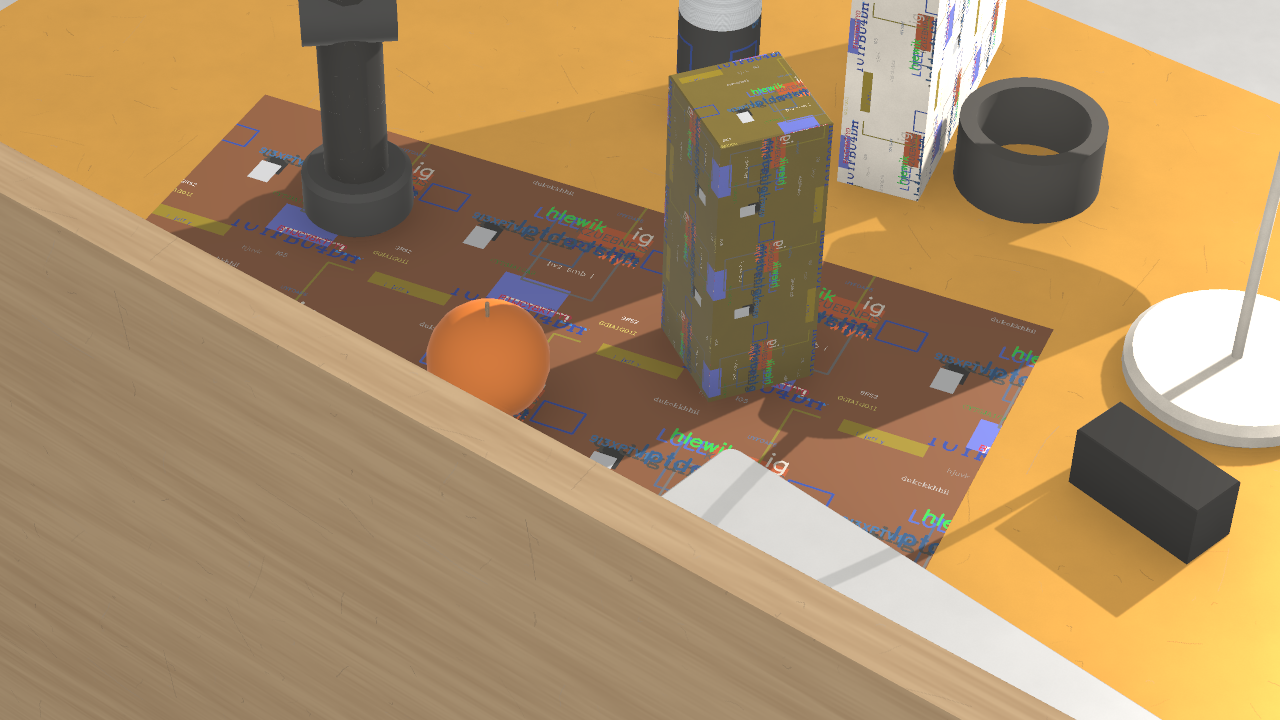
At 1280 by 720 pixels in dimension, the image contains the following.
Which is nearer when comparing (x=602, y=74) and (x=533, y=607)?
(x=533, y=607)

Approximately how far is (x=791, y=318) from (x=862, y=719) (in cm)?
88.7

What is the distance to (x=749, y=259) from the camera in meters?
1.65

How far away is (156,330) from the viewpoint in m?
0.95

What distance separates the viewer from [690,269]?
1.69 m

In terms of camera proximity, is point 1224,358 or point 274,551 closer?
point 274,551

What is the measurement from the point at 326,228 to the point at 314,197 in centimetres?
2.3

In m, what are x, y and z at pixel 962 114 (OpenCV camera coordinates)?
(0.214, -0.163, 1.864)

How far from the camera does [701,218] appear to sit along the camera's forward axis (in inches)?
64.84

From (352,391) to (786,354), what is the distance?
2.759ft

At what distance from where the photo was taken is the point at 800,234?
165.5cm

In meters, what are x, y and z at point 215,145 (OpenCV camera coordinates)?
(-0.287, -0.145, 1.902)

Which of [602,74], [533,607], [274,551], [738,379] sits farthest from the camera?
[602,74]

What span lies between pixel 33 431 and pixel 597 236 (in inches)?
32.55

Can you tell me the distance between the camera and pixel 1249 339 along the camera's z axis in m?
1.74

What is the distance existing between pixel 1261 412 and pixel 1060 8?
5.924 ft

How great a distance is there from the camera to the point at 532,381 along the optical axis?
166.9cm

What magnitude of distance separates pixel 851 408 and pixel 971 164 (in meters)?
0.23

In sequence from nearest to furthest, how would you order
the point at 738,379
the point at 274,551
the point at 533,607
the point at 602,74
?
1. the point at 533,607
2. the point at 274,551
3. the point at 738,379
4. the point at 602,74

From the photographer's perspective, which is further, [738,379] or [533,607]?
[738,379]

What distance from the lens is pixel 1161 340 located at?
174.2cm

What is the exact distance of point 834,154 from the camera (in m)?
1.91

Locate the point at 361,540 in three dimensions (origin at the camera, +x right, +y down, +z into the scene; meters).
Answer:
(-0.093, 0.060, 0.939)
